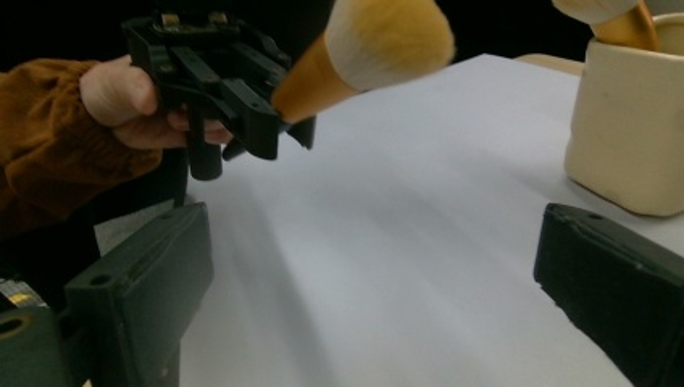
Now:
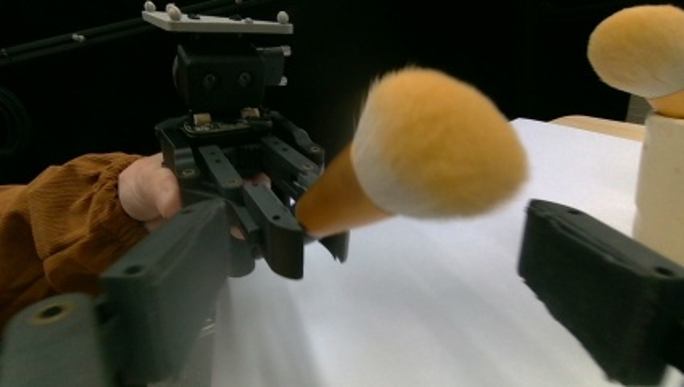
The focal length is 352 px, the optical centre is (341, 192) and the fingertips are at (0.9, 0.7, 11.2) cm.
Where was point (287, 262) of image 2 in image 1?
[264, 144]
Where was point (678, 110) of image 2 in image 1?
[614, 36]
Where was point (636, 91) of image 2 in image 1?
[581, 16]
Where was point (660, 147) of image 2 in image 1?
[595, 73]
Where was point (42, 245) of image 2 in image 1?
[1, 151]
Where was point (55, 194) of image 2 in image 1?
[10, 98]
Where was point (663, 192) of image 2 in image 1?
[591, 115]
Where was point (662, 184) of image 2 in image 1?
[591, 108]
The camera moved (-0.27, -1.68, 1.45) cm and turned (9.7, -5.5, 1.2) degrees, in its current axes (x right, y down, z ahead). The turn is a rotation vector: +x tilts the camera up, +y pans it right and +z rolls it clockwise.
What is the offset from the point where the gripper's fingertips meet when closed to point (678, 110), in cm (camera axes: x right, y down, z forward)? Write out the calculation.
Same point in image 1: (614, 36)
Lens distortion: small
Without the rotation = (614, 36) rotated by (-9.7, 5.5, -1.2) degrees = (650, 88)
Disparity in x = 650 − 678 = -28 px
Pixels from centre = 650 − 341 = 309 px
Depth = (focal length × move right − pixels from centre × move ahead) / disparity = (352 × (-0.27) − 309 × 1.45) / (-28) = (-95.04 − 448.05) / (-28) = -543.09 / (-28) = 19.4 cm
Right of the camera ≈ 18.8 cm
Down from the camera ≈ -4.6 cm
From the fingertips = (right, down, depth) − fingertips = (18.8, -4.6, 19.4) − (0.9, 0.7, 11.2) = (17.9, -5.3, 8.2) cm
Between the fingers? no
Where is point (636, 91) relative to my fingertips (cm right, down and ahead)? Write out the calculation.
Same point in image 1: (581, 16)
Lens distortion: small
Without the rotation = (581, 16) rotated by (-9.7, 5.5, -1.2) degrees = (611, 71)
Disparity in x = 611 − 636 = -25 px
Pixels from centre = 611 − 341 = 270 px
Depth = (focal length × move right − pixels from centre × move ahead) / disparity = (352 × (-0.27) − 270 × 1.45) / (-25) = (-95.04 − 391.5) / (-25) = -486.54 / (-25) = 19.5 cm
Right of the camera ≈ 16.6 cm
Down from the camera ≈ -5.7 cm
From the fingertips = (right, down, depth) − fingertips = (16.6, -5.7, 19.5) − (0.9, 0.7, 11.2) = (15.7, -6.4, 8.3) cm
Between the fingers? no
